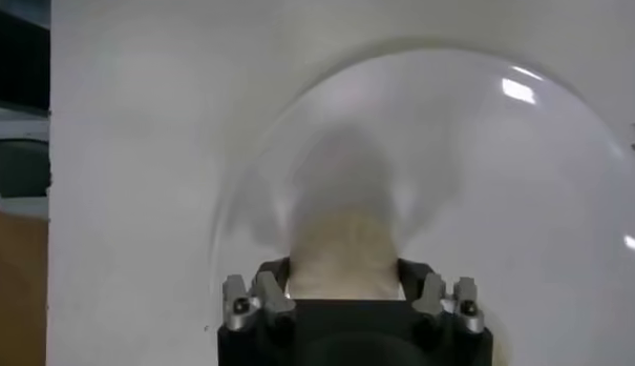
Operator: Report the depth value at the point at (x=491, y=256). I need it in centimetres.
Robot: 24.9 cm
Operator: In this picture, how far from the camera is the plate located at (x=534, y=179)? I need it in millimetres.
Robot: 248 mm
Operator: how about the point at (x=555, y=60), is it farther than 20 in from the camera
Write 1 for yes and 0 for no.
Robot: 0
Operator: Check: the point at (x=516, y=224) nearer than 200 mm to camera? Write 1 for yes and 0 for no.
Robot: 0
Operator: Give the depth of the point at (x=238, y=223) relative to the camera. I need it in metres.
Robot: 0.245 m
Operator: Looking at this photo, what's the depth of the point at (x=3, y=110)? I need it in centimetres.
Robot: 75.8 cm
